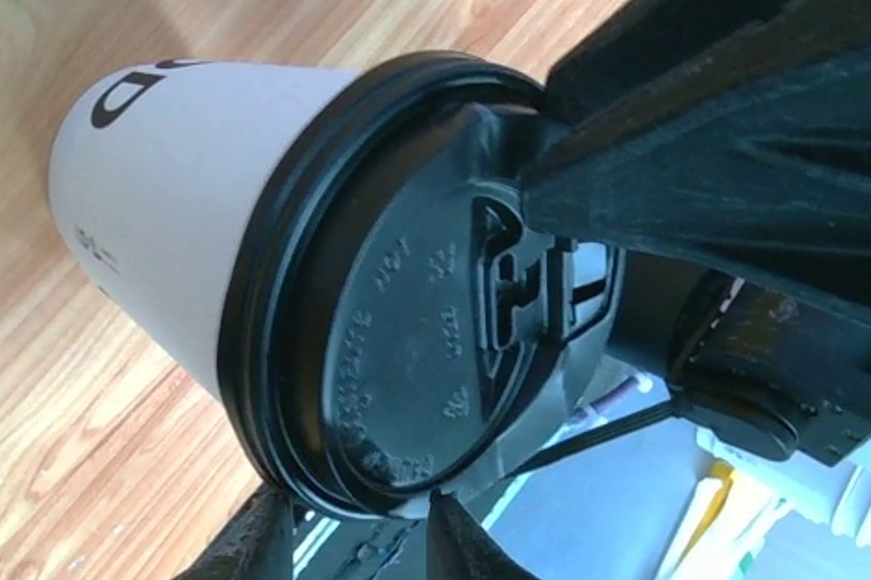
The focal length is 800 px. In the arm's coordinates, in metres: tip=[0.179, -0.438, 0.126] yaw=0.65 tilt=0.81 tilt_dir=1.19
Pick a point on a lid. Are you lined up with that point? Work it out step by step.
Lid: at (401, 328)
Going straight down, the gripper lands at: (359, 503)
Offset right in the picture ≈ 0.004 m
Offset up in the picture ≈ 0.036 m
Picture right, in the arm's axes = (cos(yaw), sin(yaw)) = (cos(0.65), sin(0.65)) = (0.796, 0.605)
Picture up, in the arm's axes = (-sin(yaw), cos(yaw)) = (-0.605, 0.796)
Move = offset right * picture right + offset up * picture up = 0.004 * (0.796, 0.605) + 0.036 * (-0.605, 0.796) = (-0.019, 0.031) m
Target = tip + move = (0.179, -0.438) + (-0.019, 0.031) = (0.160, -0.407) m
Length of the move = sqrt((-0.019)^2 + 0.031^2) = 0.036 m
Lined up (within 0.02 m)? 0.036 >= 0.02, so no
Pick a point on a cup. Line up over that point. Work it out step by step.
Cup: at (169, 189)
Going straight down, the gripper lands at: (359, 503)
Offset right in the picture ≈ -0.008 m
Offset up in the picture ≈ 0.051 m
Picture right, in the arm's axes = (cos(yaw), sin(yaw)) = (cos(0.65), sin(0.65)) = (0.796, 0.605)
Picture up, in the arm's axes = (-sin(yaw), cos(yaw)) = (-0.605, 0.796)
Move = offset right * picture right + offset up * picture up = -0.008 * (0.796, 0.605) + 0.051 * (-0.605, 0.796) = (-0.037, 0.036) m
Target = tip + move = (0.179, -0.438) + (-0.037, 0.036) = (0.142, -0.402) m
Length of the move = sqrt((-0.037)^2 + 0.036^2) = 0.052 m
Lined up to begin with (within 0.02 m)? 0.052 >= 0.02, so no
